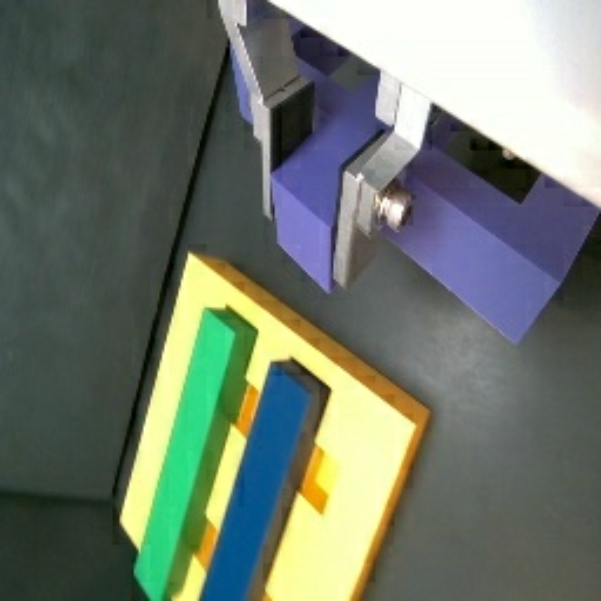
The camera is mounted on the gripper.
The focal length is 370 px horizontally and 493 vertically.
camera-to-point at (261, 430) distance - 26.6 centimeters
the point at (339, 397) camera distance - 26.5 centimeters
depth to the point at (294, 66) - 14.1 centimeters
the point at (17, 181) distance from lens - 37.4 centimeters
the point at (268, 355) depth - 29.8 centimeters
